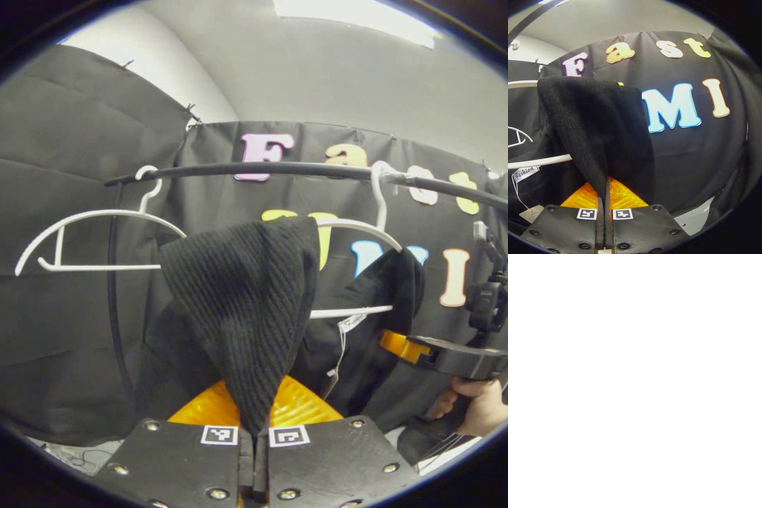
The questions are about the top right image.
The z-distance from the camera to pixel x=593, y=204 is 68 mm.
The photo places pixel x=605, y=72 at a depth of 743 mm.
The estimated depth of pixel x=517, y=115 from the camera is 642 mm.
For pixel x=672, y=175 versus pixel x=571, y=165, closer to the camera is pixel x=571, y=165.
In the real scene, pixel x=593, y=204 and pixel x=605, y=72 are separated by 881 mm, point to point.
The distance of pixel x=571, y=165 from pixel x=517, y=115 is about 1204 mm.
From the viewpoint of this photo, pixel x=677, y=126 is 677 mm away.
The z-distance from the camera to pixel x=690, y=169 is 671 mm.
